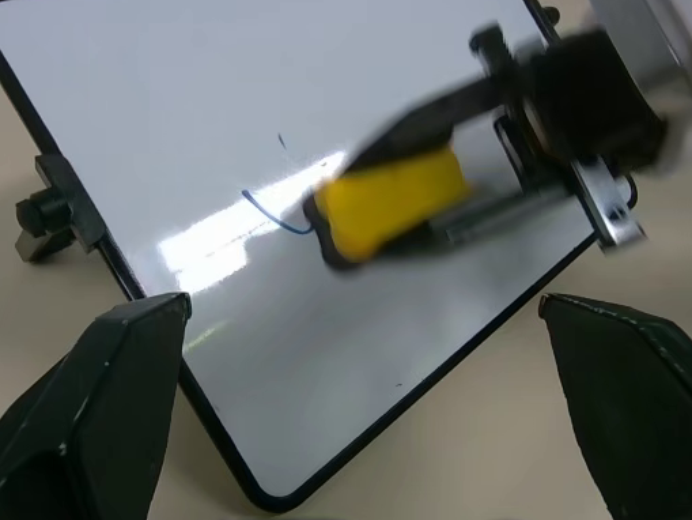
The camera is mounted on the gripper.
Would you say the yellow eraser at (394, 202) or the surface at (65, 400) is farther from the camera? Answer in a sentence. That's the yellow eraser at (394, 202).
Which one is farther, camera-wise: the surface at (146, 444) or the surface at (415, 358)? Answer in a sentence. The surface at (415, 358) is the more distant one.
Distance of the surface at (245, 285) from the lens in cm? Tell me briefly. 18.2 cm or so.
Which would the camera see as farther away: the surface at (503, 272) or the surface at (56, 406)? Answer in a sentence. It would be the surface at (503, 272).
